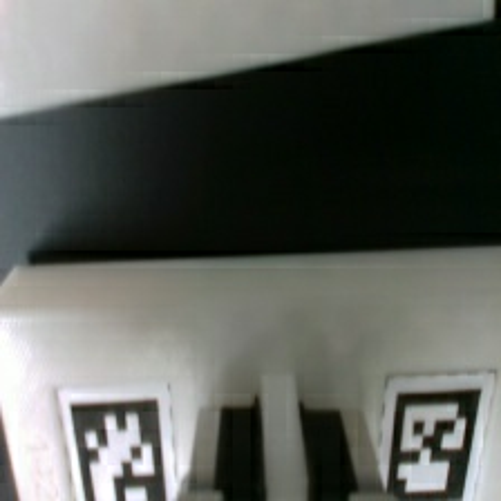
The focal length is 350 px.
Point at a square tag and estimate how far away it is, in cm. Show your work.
Pixel: (119, 441)
Opposite edges: (69, 448), (171, 441)
Span in pixels = √((171 - 69)² + (448 - 441)²) = 102 px
Actual span ≈ 2.2 cm
Depth = focal length × actual span / span in pixels = 350 × 2.2 / 102 = 7.5 cm
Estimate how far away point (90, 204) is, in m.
0.087
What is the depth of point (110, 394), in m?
0.073
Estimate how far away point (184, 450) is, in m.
0.077
